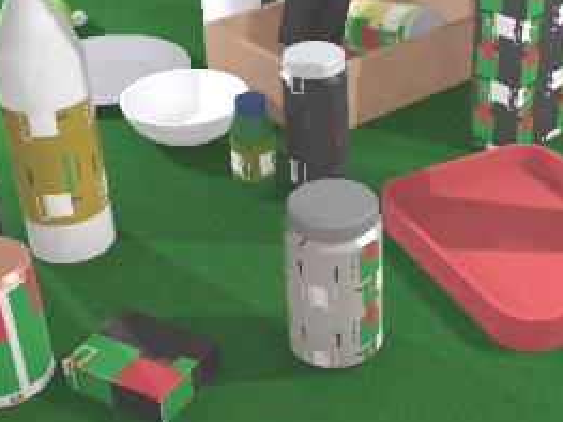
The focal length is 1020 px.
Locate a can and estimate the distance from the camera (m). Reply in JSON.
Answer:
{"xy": [386, 22], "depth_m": 1.186}

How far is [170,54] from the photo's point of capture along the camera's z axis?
50.01 inches

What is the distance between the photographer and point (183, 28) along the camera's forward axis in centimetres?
136.9

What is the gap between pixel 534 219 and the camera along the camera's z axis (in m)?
0.940

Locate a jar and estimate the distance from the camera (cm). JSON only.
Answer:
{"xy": [335, 273], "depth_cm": 73.1}

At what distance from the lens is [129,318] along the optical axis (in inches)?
31.93
